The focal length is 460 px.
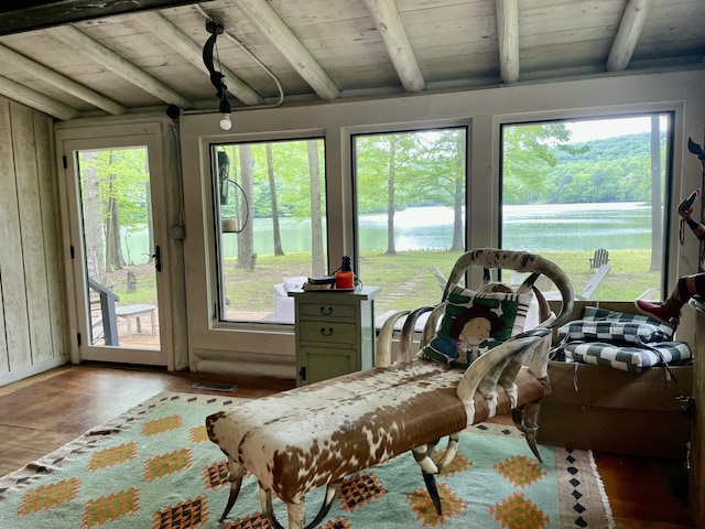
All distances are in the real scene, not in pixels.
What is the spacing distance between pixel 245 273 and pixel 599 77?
279cm

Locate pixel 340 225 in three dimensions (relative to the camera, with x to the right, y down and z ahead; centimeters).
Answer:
(-8, -28, 331)

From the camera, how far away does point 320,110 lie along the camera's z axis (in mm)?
3234

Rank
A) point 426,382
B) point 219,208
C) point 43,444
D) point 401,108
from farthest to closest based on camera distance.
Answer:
point 219,208
point 401,108
point 43,444
point 426,382

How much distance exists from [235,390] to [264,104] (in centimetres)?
212

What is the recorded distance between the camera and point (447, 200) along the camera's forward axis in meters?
3.16

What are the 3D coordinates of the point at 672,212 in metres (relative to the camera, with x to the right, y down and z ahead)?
(1.92, -0.31, 2.75)

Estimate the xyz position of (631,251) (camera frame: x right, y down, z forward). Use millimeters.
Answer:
(1769, -80, 2902)

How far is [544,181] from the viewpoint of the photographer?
2969 mm

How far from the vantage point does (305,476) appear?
139cm

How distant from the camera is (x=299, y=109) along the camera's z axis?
3.27 meters

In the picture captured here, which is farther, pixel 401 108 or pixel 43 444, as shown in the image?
pixel 401 108

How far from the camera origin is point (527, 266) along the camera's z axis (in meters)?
2.22

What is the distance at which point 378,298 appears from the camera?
11.1 ft

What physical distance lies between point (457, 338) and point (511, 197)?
125cm

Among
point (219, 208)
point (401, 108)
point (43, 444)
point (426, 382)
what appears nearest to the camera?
point (426, 382)

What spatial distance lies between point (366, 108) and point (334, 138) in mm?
301

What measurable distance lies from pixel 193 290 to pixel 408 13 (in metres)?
2.51

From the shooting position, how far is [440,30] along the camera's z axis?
257 cm

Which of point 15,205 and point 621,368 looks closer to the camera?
point 621,368

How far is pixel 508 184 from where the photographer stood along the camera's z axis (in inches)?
119

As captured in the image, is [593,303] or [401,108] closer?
[593,303]

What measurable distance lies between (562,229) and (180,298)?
9.60 ft
